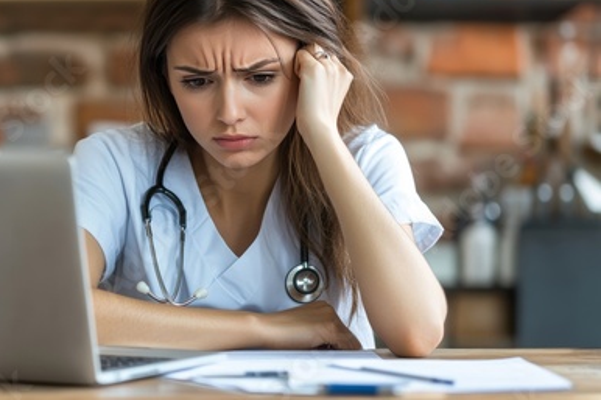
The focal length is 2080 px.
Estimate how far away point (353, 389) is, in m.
1.835
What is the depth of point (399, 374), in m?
1.906
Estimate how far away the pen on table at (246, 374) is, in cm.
191.8
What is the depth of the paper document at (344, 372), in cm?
191.1
